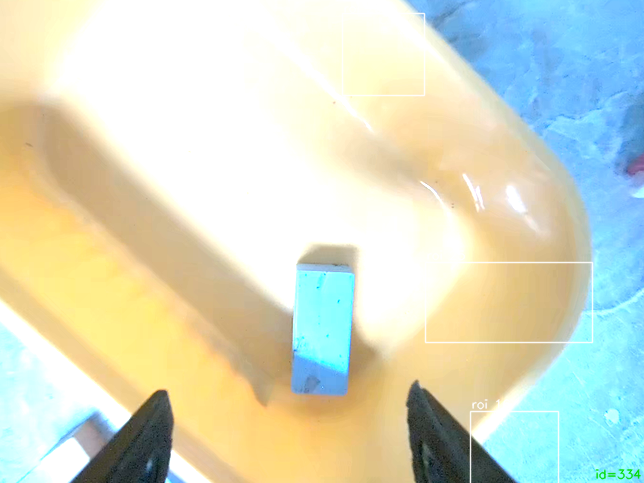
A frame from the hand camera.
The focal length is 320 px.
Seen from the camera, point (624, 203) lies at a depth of 18.9 centimeters.
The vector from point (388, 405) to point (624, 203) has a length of 15.8 centimeters.
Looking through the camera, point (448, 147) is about 14.0 centimeters away.
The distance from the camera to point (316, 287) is 15.7 centimeters.
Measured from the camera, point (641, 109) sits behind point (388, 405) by 2.7 centimeters.
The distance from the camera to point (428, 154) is 15.5 centimeters.
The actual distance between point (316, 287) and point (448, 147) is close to 8.1 centimeters.
